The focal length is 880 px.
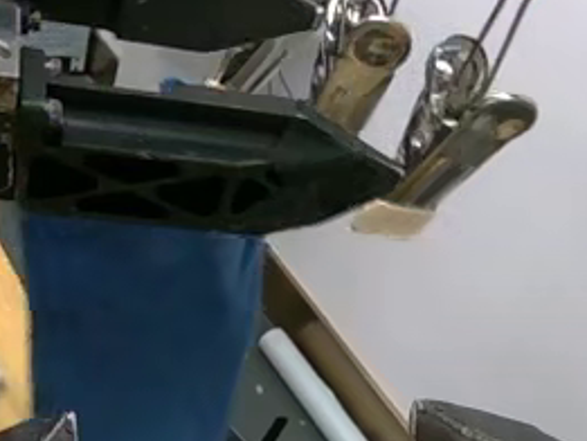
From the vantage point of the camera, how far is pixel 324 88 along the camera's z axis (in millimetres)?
215

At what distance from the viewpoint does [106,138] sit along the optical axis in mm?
163

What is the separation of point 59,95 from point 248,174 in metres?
0.04

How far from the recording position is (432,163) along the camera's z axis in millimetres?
208

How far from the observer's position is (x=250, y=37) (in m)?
0.22

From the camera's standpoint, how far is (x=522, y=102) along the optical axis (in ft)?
0.67

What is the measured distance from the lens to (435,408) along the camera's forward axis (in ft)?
0.33

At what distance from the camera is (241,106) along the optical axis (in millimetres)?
176

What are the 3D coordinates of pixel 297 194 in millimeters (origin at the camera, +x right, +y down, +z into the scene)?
(1, -5, 184)

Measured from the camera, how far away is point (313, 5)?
0.719 feet

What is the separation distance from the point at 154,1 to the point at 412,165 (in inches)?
2.85

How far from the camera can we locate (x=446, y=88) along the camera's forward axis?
0.20m

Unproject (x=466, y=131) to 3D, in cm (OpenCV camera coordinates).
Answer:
(3.7, -1.9, 20.3)

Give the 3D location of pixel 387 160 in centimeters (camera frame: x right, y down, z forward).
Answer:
(2.0, -1.2, 19.5)
